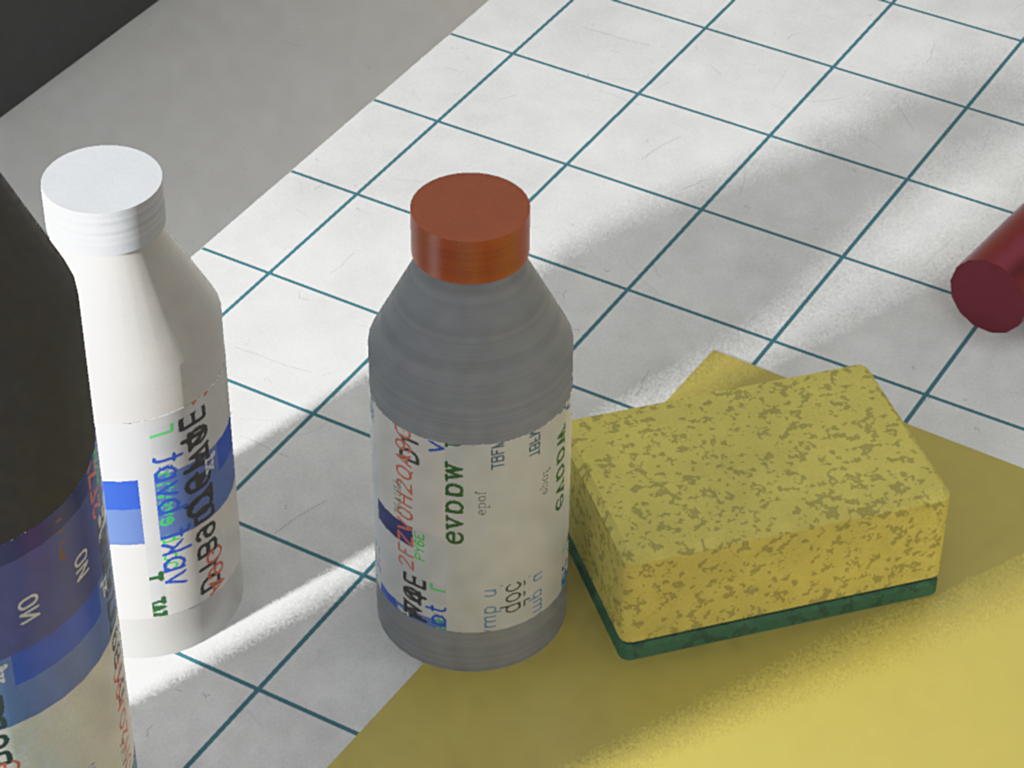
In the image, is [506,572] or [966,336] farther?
[966,336]

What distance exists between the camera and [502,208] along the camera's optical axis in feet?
2.132

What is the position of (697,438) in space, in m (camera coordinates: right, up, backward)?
(0.052, -0.015, -0.733)

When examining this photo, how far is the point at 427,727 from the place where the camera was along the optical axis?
699 millimetres

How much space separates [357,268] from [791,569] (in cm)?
21.2

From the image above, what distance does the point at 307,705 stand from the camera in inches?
27.81

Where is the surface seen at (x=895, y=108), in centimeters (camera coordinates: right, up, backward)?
(13.7, 9.9, -93.7)

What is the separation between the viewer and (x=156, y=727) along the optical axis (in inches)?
27.55

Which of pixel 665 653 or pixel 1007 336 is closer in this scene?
pixel 665 653

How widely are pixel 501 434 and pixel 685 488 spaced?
0.244 ft

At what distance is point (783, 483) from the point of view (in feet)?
2.356

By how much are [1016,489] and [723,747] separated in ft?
0.459

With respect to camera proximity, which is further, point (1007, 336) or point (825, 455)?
point (1007, 336)

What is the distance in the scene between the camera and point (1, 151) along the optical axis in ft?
8.187

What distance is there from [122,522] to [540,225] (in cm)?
23.9

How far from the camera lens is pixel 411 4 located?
2.710 meters

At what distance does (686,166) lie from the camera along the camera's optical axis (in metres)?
0.907
